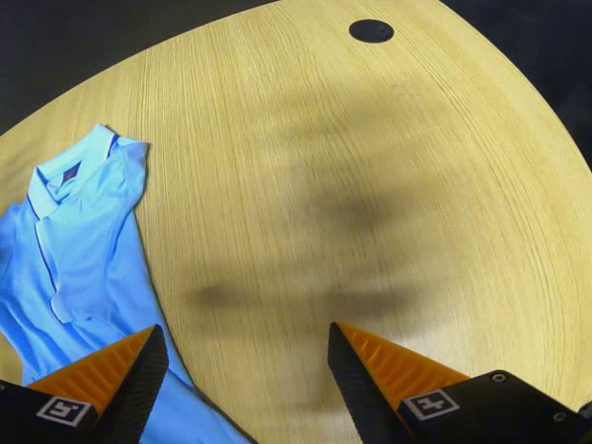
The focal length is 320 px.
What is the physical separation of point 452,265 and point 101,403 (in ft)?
0.77

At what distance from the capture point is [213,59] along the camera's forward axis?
1.134 feet

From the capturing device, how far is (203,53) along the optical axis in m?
0.35

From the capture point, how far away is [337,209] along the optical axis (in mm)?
252

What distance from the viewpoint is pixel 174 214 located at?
279 mm

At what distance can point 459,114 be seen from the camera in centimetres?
25.6

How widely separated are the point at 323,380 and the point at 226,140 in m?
0.26

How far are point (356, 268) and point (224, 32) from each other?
0.39 metres

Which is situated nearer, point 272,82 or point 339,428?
point 339,428

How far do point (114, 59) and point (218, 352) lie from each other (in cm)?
50.3

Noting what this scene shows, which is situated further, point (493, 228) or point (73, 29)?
point (73, 29)

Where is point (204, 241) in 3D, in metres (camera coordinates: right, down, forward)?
(-0.078, 0.020, 0.265)

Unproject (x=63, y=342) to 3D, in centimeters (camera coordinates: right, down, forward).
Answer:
(-23.5, 15.5, 24.5)

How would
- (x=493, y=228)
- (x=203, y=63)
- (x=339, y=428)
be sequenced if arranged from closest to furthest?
(x=339, y=428)
(x=493, y=228)
(x=203, y=63)

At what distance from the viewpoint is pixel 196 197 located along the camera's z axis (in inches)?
11.04

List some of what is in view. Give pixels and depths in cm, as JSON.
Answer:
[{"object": "table", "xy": [395, 229], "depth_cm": 23.8}]

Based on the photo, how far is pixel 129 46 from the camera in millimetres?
372

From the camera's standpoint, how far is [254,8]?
372mm
